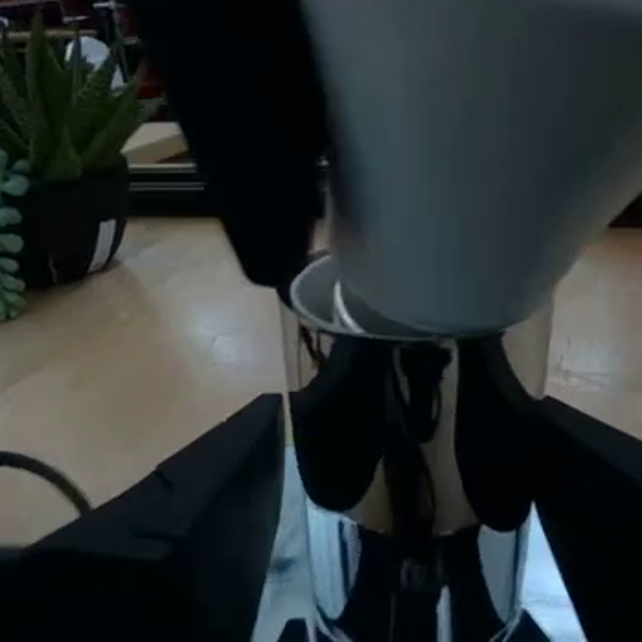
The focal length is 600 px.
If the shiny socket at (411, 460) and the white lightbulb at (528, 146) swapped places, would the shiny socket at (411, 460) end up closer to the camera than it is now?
Yes
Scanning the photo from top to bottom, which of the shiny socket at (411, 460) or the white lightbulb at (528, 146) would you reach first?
The white lightbulb
